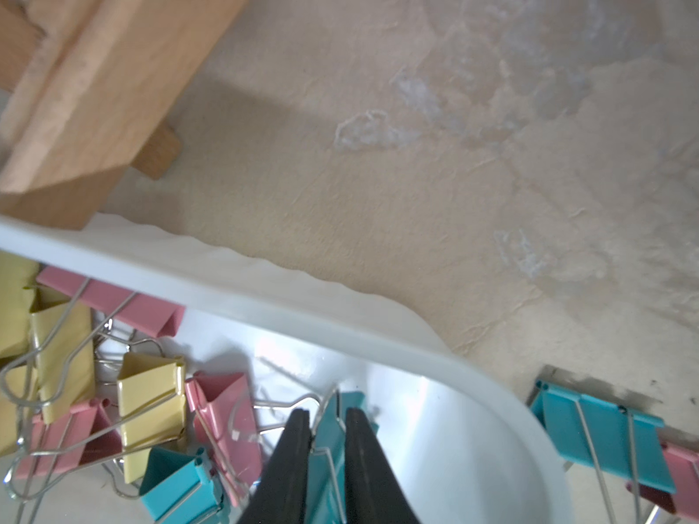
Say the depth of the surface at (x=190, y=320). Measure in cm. 13.3 centimeters
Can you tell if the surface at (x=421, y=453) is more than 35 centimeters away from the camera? no
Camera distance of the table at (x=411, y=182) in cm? 12.2 centimeters
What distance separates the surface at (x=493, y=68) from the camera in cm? 11.3 centimeters
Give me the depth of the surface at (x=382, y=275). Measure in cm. 13.0 centimeters
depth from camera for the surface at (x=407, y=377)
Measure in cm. 13.9 centimeters
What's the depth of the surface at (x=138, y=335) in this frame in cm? 13.3 centimeters
